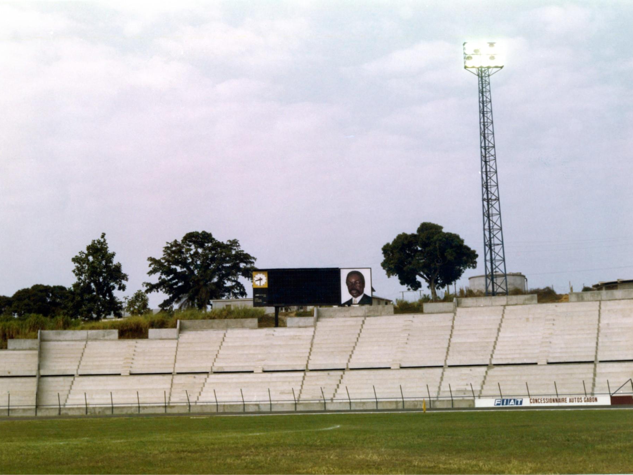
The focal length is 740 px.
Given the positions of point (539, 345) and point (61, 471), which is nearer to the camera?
point (61, 471)

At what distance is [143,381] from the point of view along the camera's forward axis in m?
56.7

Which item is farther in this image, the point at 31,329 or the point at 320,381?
the point at 31,329

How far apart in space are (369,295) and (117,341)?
21384mm

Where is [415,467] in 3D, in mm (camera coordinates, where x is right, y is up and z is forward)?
(2234, -5189, 16781)

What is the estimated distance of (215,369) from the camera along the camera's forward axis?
57.5m

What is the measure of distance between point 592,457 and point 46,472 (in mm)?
12590

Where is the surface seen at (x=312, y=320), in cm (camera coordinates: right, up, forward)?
(-30, -694, 6203)

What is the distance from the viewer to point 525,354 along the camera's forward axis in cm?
5196

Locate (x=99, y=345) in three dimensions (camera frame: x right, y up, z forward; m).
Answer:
(-17.94, -8.88, 61.47)

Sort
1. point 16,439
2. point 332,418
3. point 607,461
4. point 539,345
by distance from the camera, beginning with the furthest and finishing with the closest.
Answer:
1. point 539,345
2. point 332,418
3. point 16,439
4. point 607,461

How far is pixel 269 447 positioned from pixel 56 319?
50.7 m

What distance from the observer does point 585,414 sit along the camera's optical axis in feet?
110

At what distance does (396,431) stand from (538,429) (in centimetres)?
494

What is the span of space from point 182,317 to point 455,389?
27.9 m

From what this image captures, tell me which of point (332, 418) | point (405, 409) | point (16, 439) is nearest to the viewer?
point (16, 439)

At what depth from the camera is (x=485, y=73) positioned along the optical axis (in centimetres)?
6677

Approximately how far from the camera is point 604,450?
18153 millimetres

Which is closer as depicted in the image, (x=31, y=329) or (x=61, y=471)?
(x=61, y=471)

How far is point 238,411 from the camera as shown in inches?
1913

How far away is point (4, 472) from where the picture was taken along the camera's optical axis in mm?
17380

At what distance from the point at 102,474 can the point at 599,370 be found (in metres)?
39.1

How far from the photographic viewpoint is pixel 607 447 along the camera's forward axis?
1876cm
